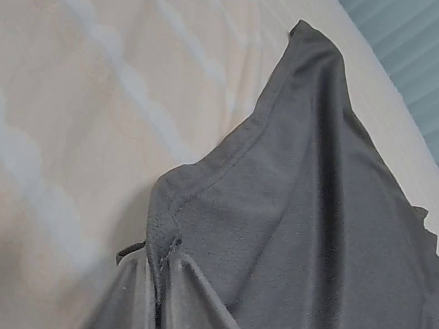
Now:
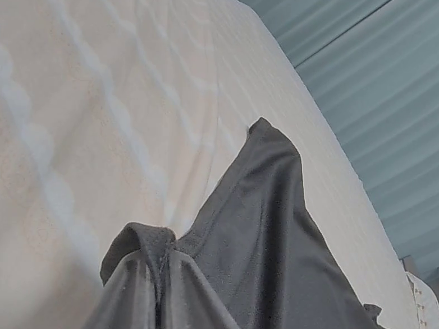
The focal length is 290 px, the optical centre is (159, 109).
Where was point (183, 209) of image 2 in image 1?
[244, 96]
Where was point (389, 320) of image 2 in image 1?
[435, 226]
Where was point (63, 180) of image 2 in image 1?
[137, 70]
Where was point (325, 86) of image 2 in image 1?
[352, 2]
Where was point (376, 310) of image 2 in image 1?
[424, 212]
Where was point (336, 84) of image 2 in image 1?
[363, 1]
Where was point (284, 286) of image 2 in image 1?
[340, 171]
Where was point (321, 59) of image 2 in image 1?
out of view
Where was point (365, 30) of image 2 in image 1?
out of view
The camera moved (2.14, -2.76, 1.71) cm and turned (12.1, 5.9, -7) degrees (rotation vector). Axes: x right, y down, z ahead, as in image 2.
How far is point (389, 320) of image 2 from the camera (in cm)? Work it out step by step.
Same point in image 1: (435, 226)
Lens distortion: too large to triangulate
Estimated depth ≈ 46.3 cm
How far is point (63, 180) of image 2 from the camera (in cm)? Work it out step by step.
Same point in image 1: (137, 70)
Lens distortion: small
Corrected for the turn = (137, 70) rotated by (-12.1, -5.9, 7) degrees = (108, 127)
Parallax in y = 127 - 180 = -53 px
Pixels from centre = 127 - 109 = 18 px
Depth = (focal length × move down - pixels from centre × move ahead) / parallax = (290 × (-2.76) - 18 × 1.71) / (-53) = (-800.4 - 30.78) / (-53) = -831.18 / (-53) = 15.7 cm
